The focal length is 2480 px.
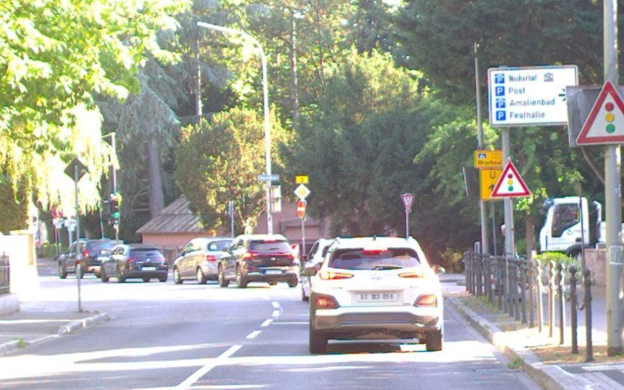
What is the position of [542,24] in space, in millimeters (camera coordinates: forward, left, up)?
(55985, -5204, 3831)

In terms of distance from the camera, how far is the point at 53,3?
46.1 meters

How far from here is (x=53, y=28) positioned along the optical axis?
1849 inches

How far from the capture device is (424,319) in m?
33.0

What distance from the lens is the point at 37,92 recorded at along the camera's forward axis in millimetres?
49677

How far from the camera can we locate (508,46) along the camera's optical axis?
60.6 meters

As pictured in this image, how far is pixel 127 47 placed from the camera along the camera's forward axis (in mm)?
48333

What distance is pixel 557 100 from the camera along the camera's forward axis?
5132 cm

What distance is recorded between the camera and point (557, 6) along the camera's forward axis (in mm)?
55398

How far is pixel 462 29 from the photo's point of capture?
2233 inches

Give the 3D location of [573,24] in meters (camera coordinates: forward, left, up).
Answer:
(56.60, -5.98, 3.88)
